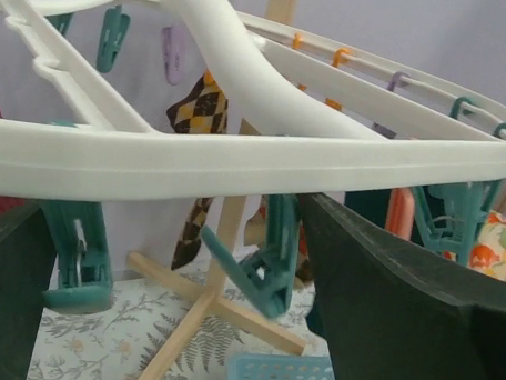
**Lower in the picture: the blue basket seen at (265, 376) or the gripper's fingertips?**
the blue basket seen at (265, 376)

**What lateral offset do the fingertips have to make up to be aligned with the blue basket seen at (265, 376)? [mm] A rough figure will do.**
right 84 millimeters

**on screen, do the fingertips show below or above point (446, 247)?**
above

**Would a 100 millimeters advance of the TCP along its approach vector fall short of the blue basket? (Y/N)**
N

